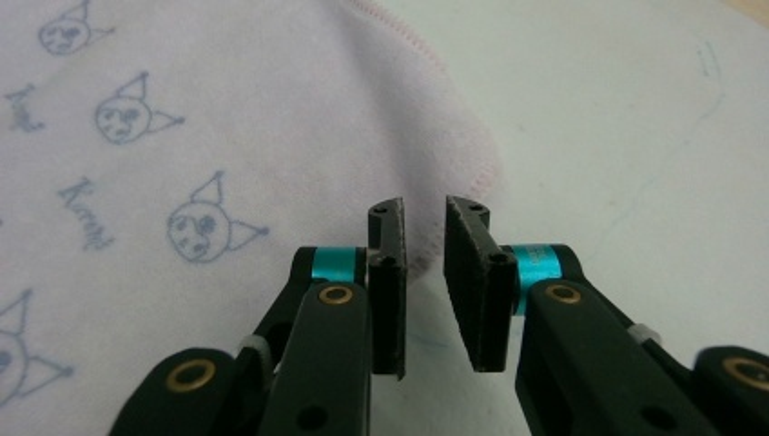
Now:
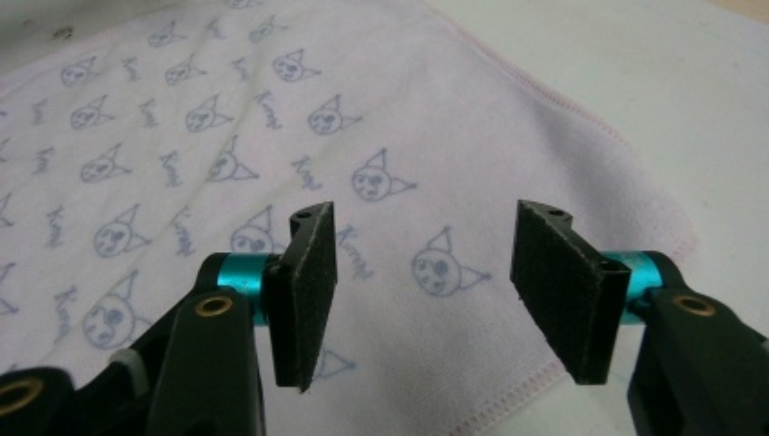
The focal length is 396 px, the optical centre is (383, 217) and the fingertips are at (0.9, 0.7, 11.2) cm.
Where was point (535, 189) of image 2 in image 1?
[335, 119]
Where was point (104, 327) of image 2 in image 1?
out of view
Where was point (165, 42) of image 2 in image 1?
out of view
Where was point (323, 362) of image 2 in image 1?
[23, 374]
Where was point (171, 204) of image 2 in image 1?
out of view
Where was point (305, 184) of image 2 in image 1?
[17, 124]
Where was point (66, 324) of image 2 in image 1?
out of view
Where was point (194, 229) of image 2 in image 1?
out of view
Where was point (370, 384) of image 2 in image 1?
[93, 393]
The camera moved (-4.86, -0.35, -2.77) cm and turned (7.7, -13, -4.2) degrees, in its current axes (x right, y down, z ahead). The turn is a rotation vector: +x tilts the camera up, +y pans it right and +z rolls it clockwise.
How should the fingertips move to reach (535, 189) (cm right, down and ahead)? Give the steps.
In image 1: (335, 119)
Lens distortion: small
Corrected for the turn = (335, 119) rotated by (-7.7, 13, 4.2) degrees = (431, 174)
Parallax in x = 431 - 535 = -104 px
Pixels from centre = 431 - 383 = 48 px
Depth = (focal length * move right - pixels from centre * move ahead) / parallax = (396 * (-4.86) - 48 * (-2.77)) / (-104) = (-1924.56 - (-132.96)) / (-104) = -1791.6 / (-104) = 17.2 cm
Right of the camera = (x - centre x) * depth / focal length = (535 - 383) * 17.2 / 396 = 6.6 cm
Down from the camera = (y - centre y) * depth / focal length = (189 - 217) * 17.2 / 396 = -1.2 cm
From the fingertips = (right, down, depth) - fingertips = (6.6, -1.2, 17.2) - (0.9, 0.7, 11.2) = (5.7, -1.9, 6.0) cm
Between the fingers? no
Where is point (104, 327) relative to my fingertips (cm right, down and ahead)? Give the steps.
In image 1: out of view, so can't triangulate
Depth by eye ≈ 15.5 cm
Right of the camera ≈ -11.1 cm
Down from the camera ≈ 4.4 cm
From the fingertips = (right, down, depth) - fingertips = (-11.1, 4.4, 15.5) - (0.9, 0.7, 11.2) = (-12.0, 3.7, 4.3) cm
Between the fingers? no
